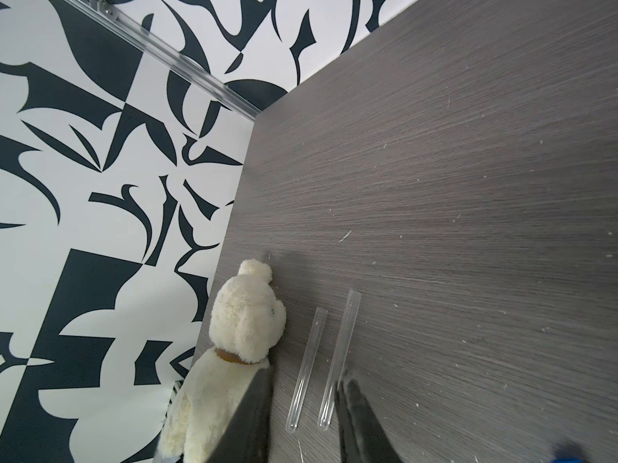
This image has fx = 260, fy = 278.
Query: Which has the larger distance to the camera, the spot at <178, 100> or the spot at <211, 424>?
(a) the spot at <211, 424>
(b) the spot at <178, 100>
Result: (b)
Query: What distance is the spot at <262, 391> from the camera at?
(a) 174 mm
(b) 116 mm
(c) 261 mm
(d) 77 mm
Result: (d)
Query: Say how far the spot at <304, 180> is from the spot at <211, 424>.
(a) 362 mm
(b) 905 mm
(c) 573 mm
(d) 1431 mm
Result: (a)
Query: What is the true 3D distance from the spot at <428, 388> to the spot at <262, 391>?
(a) 702 mm
(b) 383 mm
(c) 1284 mm
(d) 210 mm
Result: (d)
Query: Give me the depth of the spot at <304, 180>.
(a) 477 mm
(b) 302 mm
Result: (a)
Query: Camera distance of the spot at <428, 388>?
(a) 226 mm
(b) 422 mm
Result: (a)
Query: The spot at <416, 181> — depth?
(a) 140 mm
(b) 203 mm
(c) 97 mm
(d) 295 mm
Result: (d)
Query: Tell me the distance from the viewpoint to the spot at <569, 356>.
(a) 168 mm
(b) 342 mm
(c) 41 mm
(d) 83 mm
Result: (a)
